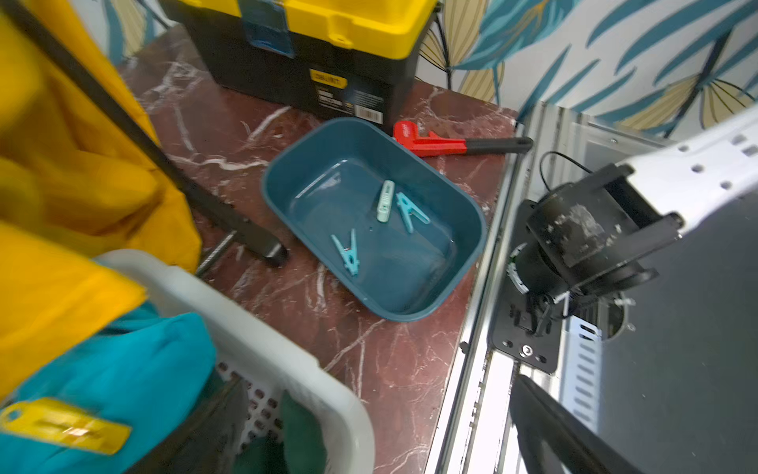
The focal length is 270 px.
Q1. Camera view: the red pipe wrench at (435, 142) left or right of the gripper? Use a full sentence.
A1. From the hand's current position, the red pipe wrench at (435, 142) is to the right.

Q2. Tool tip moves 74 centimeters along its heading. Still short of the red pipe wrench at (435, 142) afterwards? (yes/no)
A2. no

